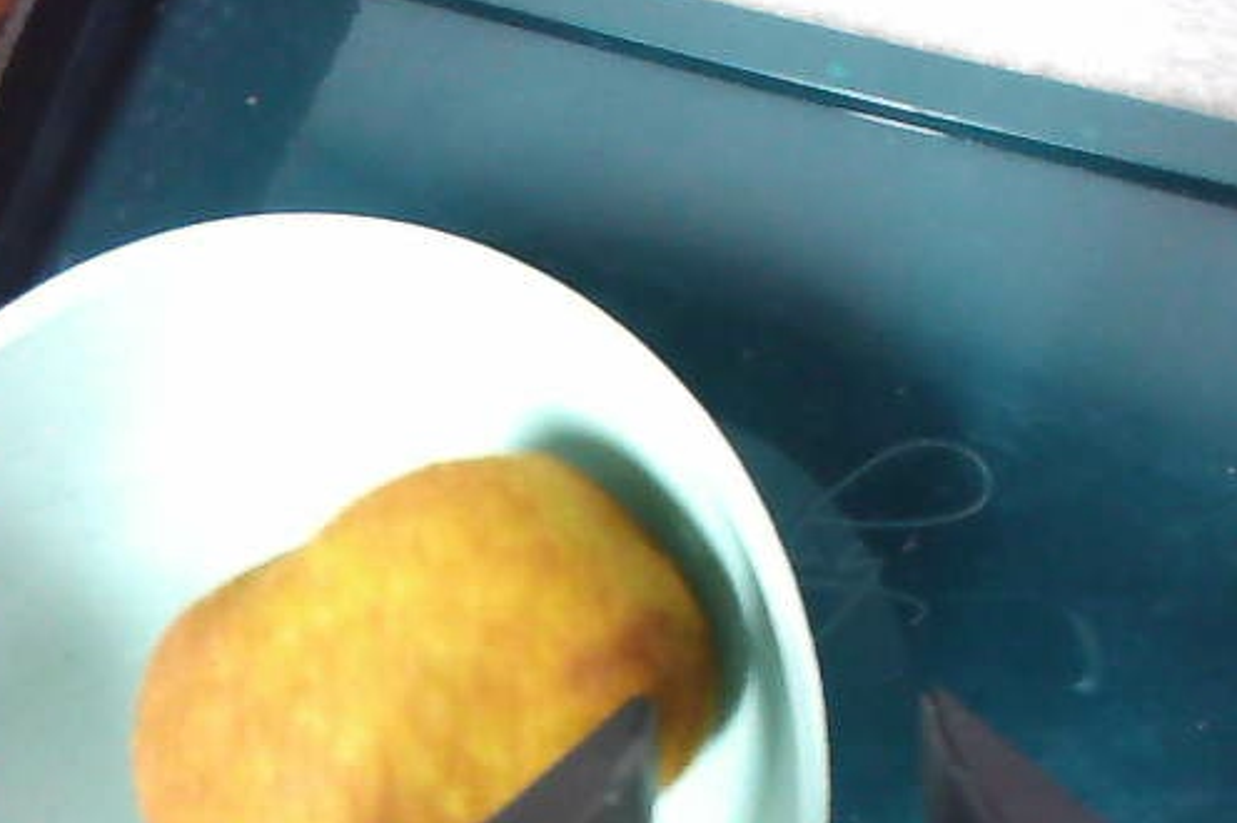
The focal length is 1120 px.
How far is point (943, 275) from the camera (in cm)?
16.6
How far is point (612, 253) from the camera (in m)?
0.174
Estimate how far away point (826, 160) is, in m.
0.172
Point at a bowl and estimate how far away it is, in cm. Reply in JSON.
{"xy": [218, 380], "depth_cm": 13.7}
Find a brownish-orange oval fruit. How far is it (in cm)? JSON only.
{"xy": [372, 689], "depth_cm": 11.6}
